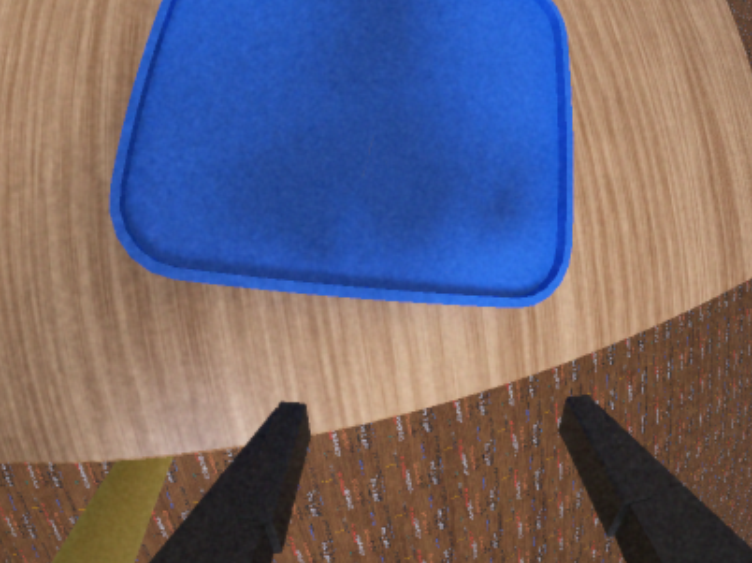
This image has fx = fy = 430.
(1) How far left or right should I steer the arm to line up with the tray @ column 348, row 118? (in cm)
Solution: left by 3.4
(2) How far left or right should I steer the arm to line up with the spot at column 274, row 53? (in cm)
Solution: left by 7.1
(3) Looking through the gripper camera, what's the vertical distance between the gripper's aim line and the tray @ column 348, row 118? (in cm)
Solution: up by 7.7
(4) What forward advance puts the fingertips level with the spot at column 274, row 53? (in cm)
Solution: 11.7
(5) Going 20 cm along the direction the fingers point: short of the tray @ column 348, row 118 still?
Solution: no
